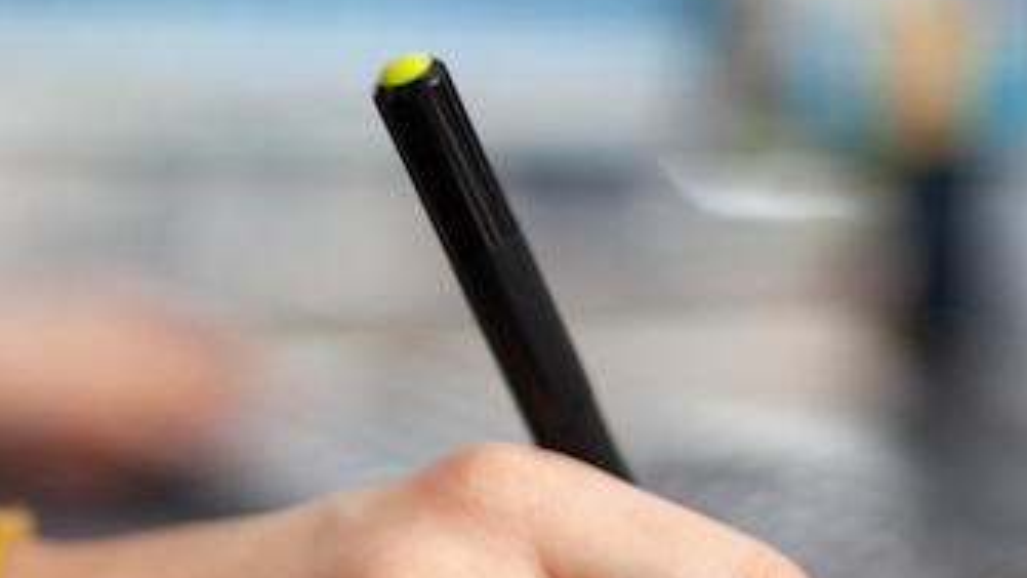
Q: How wide does the black stylus barrel @ (493, 262) measure (cm)? Use a full sentence.
A: The estimated width of the black stylus barrel @ (493, 262) is 1.1 centimeters.
Q: Depth estimate for the black stylus barrel @ (493, 262), please. Use cm. Use a full sentence.
A: Measured from the camera, the black stylus barrel @ (493, 262) is 46.1 centimeters away.
